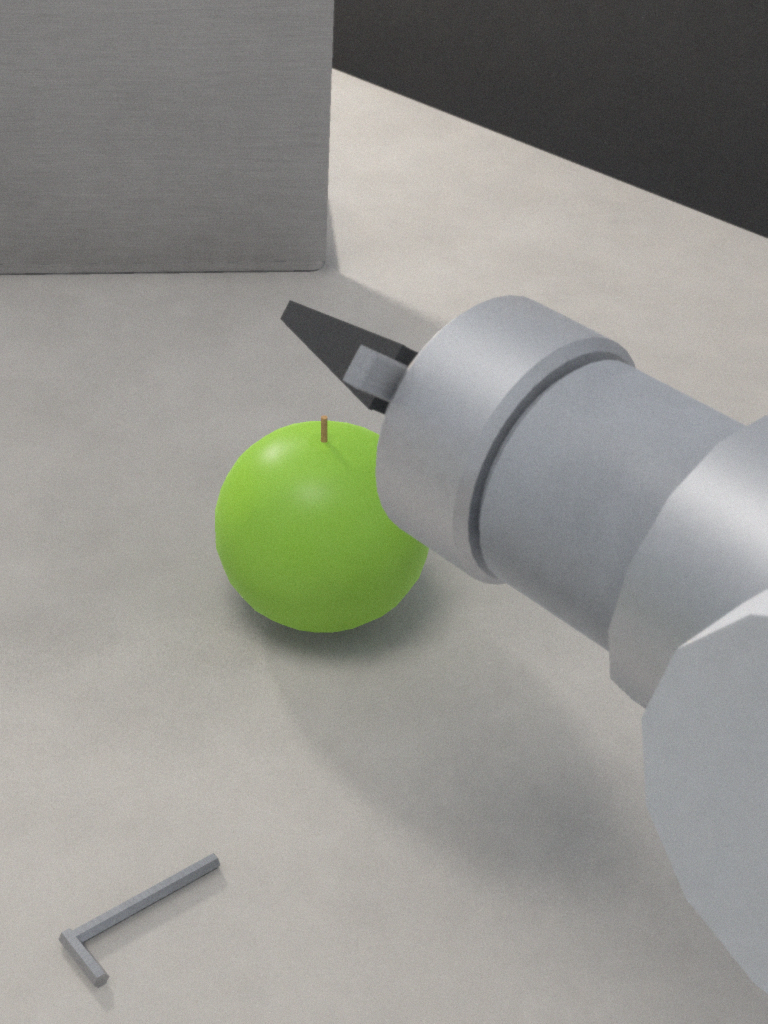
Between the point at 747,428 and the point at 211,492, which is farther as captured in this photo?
the point at 211,492

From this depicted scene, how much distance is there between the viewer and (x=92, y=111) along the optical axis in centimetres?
74.8

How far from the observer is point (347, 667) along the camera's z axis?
56.1 cm

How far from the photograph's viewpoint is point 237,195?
79.6 cm

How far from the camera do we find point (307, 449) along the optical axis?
0.544 metres

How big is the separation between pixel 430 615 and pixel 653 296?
0.320m

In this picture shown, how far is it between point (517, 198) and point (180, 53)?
0.931ft

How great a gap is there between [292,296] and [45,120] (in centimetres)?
15.9

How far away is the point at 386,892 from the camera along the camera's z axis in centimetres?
47.1

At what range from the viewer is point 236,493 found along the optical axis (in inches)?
21.48

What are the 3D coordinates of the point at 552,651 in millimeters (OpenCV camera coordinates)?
(65, 54, 572)

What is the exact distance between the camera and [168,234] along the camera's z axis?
81.4 cm

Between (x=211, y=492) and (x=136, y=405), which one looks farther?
(x=136, y=405)

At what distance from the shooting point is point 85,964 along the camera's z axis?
0.439 metres

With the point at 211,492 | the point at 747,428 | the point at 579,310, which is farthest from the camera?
the point at 579,310

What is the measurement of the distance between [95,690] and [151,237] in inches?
13.60

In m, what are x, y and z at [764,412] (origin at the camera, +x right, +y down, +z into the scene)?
(0.186, -0.049, 0.728)

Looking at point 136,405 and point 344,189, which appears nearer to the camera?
point 136,405

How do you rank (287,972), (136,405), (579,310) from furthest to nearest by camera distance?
(579,310) → (136,405) → (287,972)

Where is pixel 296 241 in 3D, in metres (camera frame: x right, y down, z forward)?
(-0.049, -0.150, 0.824)

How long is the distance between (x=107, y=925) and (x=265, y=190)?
0.454m

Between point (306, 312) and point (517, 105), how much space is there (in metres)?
0.772

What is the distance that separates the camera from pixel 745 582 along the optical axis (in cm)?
29.8
